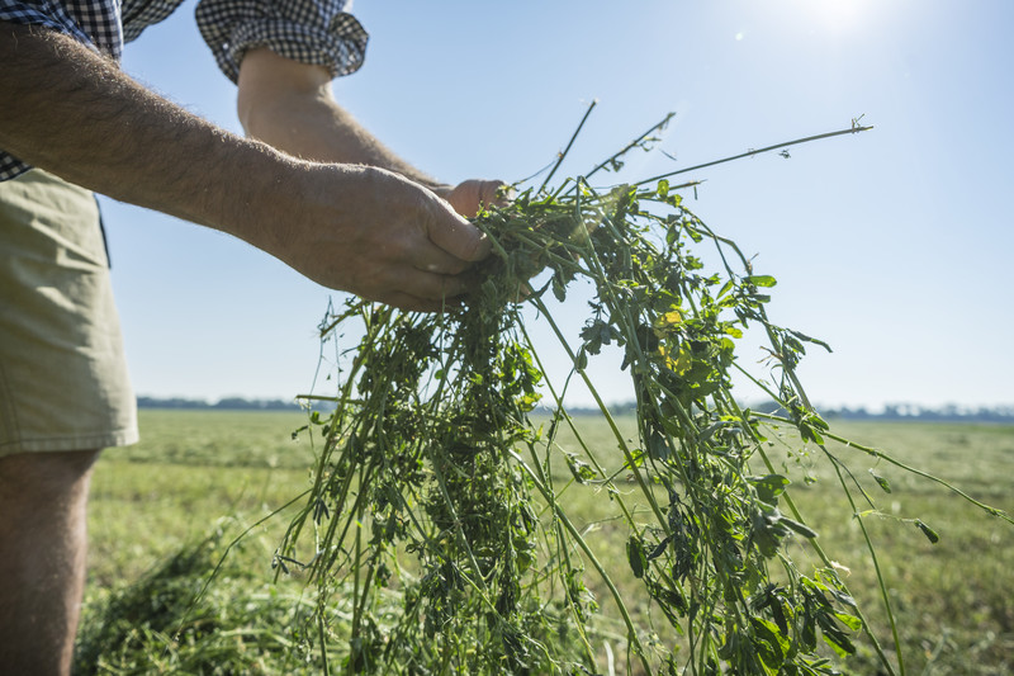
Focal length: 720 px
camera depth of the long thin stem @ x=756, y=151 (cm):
51.5
